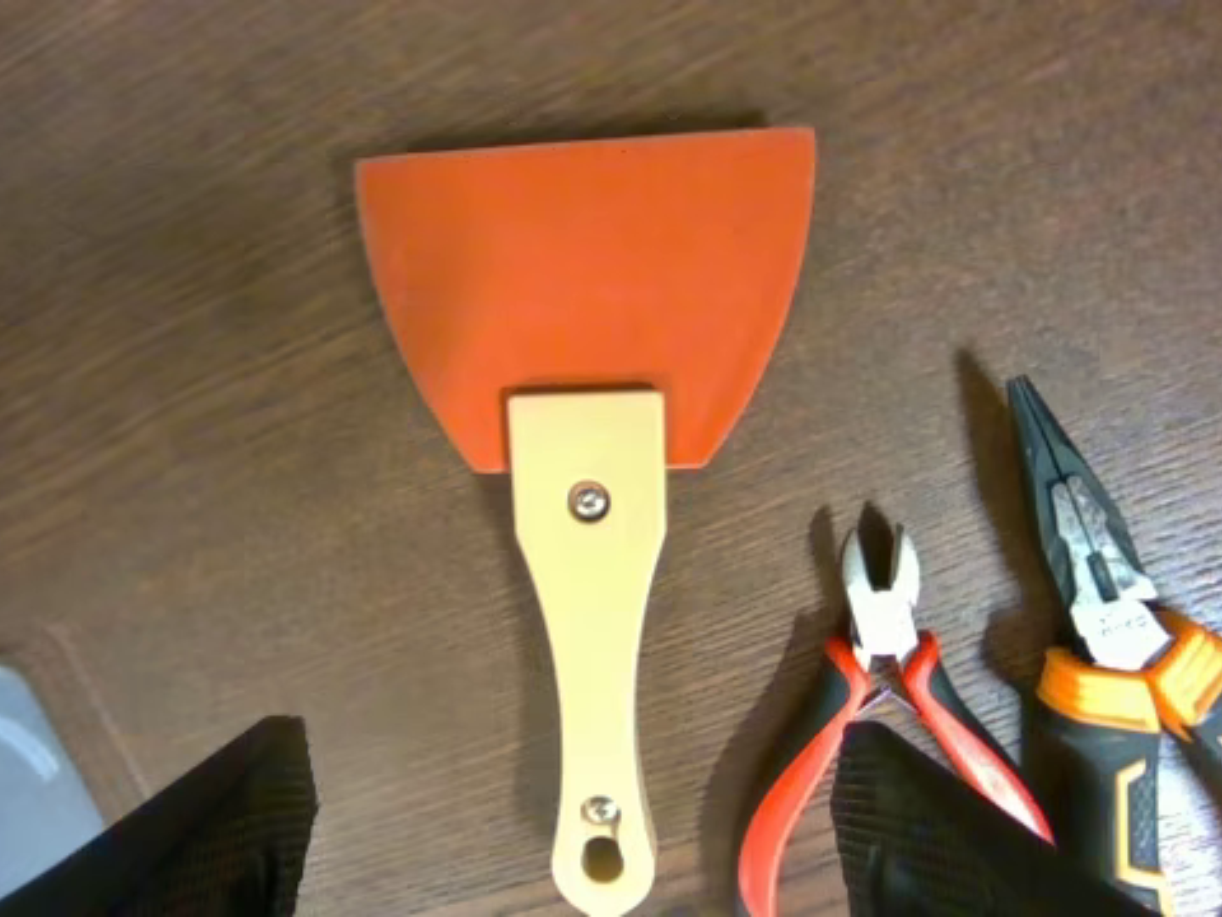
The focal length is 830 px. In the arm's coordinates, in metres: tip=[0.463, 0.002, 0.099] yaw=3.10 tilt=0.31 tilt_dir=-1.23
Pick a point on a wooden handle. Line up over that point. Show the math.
Wooden handle: pixel (589, 434)
Where the gripper would land: (613, 552)
Error right in the picture ≈ -0.005 m
Error up in the picture ≈ 0.027 m
Picture right, in the arm's axes = (cos(yaw), sin(yaw)) = (cos(3.10), sin(3.10)) = (-0.999, 0.042)
Picture up, in the arm's axes = (-sin(yaw), cos(yaw)) = (-0.042, -0.999)
Move = error right × picture right + error up × picture up = -0.005 × (-0.999, 0.042) + 0.027 × (-0.042, -0.999) = (0.004, -0.027) m
Goal = tip + move = (0.463, 0.002) + (0.004, -0.027) = (0.467, -0.025) m
Length of the move = √(0.004² + (-0.027)²) = 0.027 m
Lined up to begin with (within 0.02 m)? 0.027 ≥ 0.02, so no
